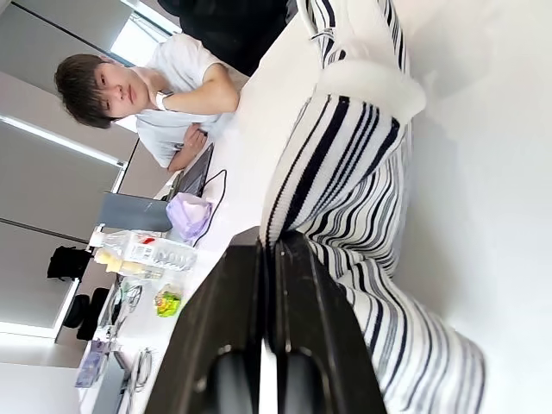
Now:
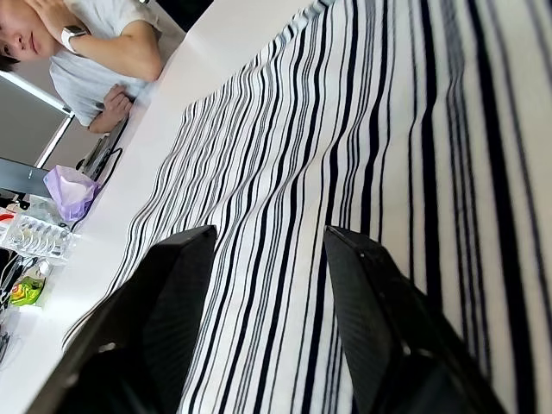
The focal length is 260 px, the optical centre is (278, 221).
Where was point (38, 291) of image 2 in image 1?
[178, 302]
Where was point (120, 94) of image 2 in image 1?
[197, 131]
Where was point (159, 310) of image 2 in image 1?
on the gripper
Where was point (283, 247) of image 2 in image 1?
moved
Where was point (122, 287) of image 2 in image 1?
on the gripper
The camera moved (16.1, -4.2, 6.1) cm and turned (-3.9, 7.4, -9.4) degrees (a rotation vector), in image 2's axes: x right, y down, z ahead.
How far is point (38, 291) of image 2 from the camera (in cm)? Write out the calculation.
Match in image 1: (178, 302)
Lens distortion: small
With the camera's turn undone = (178, 302) rotated by (3.9, -7.4, 9.4) degrees = (128, 267)
Shift in x = 128 - 38 = 90 px
Pixels from centre = 128 - 278 = -150 px
Depth = (focal length × move right - pixels from centre × move ahead) / shift = (260 × 16.1 - (-150) × 6.1) / 90 = (4186 - (-915)) / 90 = 5101 / 90 = 56.7 cm
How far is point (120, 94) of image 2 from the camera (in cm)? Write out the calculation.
Match in image 1: (197, 131)
Lens distortion: small
With the camera's turn undone = (197, 131) rotated by (3.9, -7.4, 9.4) degrees = (174, 90)
Shift in x = 174 - 120 = 54 px
Pixels from centre = 174 - 278 = -104 px
Depth = (focal length × move right - pixels from centre × move ahead) / shift = (260 × 16.1 - (-104) × 6.1) / 54 = (4186 - (-634.4)) / 54 = 4820.4 / 54 = 89.3 cm
